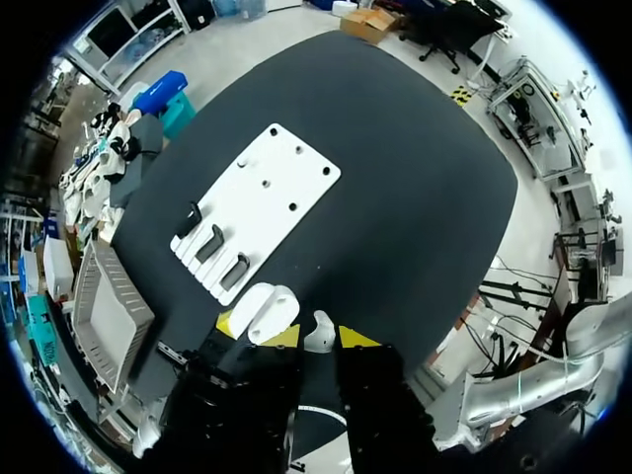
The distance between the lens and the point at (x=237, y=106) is 32.9 cm.
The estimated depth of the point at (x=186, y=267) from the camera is 32.1 cm.
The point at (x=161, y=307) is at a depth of 31.7 cm.
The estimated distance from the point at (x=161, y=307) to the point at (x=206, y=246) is 19.0 cm.
